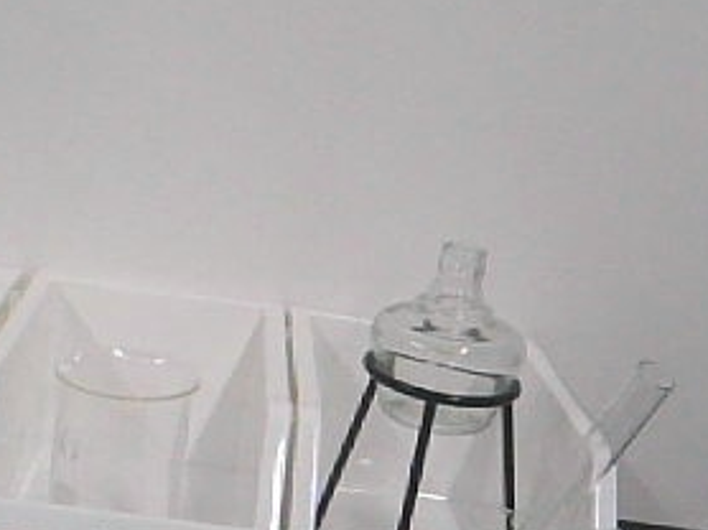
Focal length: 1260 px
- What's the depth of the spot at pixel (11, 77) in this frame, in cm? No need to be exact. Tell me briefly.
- The camera is 73 centimeters from the spot at pixel (11, 77).
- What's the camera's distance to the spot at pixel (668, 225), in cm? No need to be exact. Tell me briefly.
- Somewhere near 78 centimeters.
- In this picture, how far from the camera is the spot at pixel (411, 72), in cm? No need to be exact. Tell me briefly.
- Somewhere near 75 centimeters.
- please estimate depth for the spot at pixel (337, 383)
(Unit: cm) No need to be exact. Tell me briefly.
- Looks like 74 centimeters.
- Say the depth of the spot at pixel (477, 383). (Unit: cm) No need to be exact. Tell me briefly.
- Maybe 62 centimeters.
